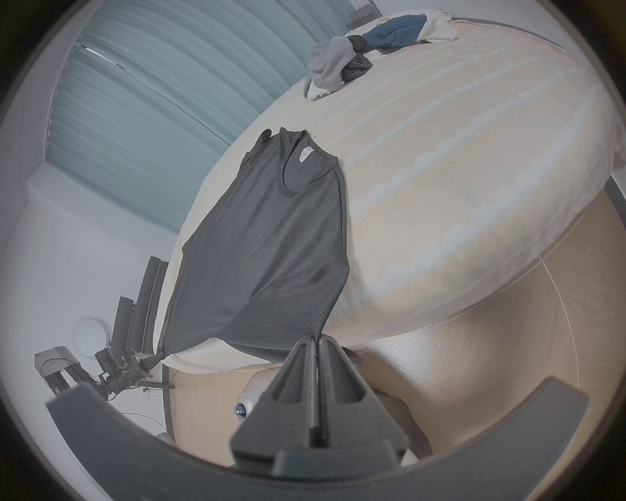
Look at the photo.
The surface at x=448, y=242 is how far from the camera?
4 inches
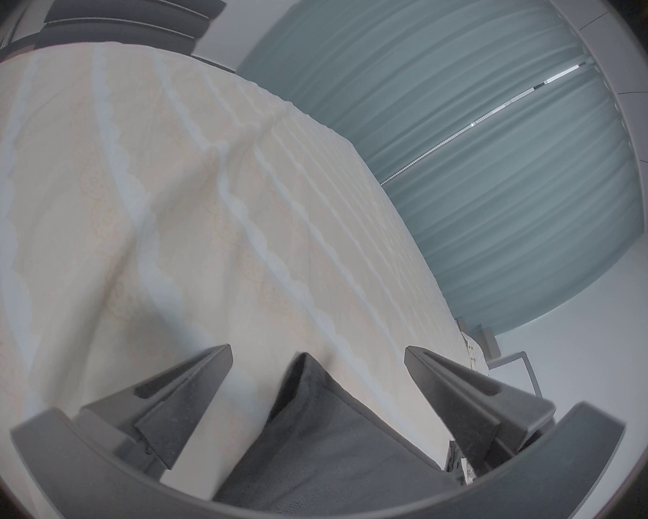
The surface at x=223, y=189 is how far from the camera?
5 inches
